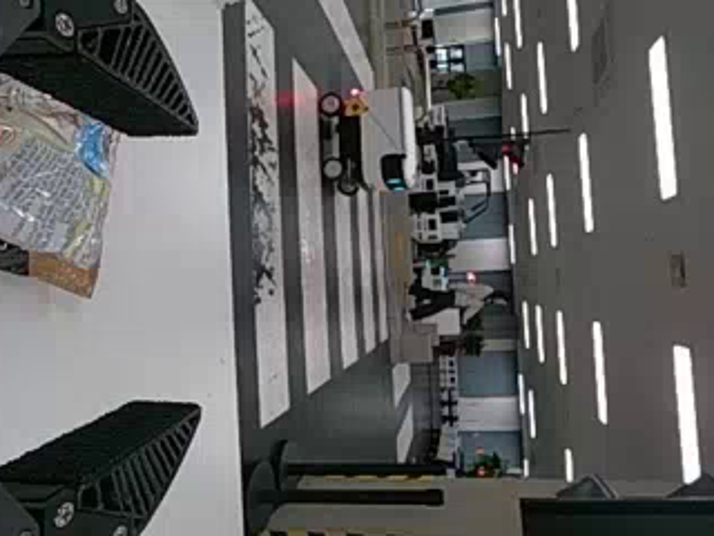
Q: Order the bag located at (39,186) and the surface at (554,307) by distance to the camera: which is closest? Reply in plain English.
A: Should be the bag located at (39,186).
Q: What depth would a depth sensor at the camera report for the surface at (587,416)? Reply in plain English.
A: The depth is 6.63 m.
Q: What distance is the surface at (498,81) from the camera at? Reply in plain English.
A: Roughly 12.66 m.
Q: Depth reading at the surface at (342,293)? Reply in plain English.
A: The surface at (342,293) sits about 4.20 m away.
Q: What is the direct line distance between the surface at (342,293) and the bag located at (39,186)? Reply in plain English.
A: That's roughly 3.92 m.
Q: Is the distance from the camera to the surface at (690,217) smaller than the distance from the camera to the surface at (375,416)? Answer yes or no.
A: yes
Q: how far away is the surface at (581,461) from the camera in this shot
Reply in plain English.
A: The surface at (581,461) sits about 7.12 m away.
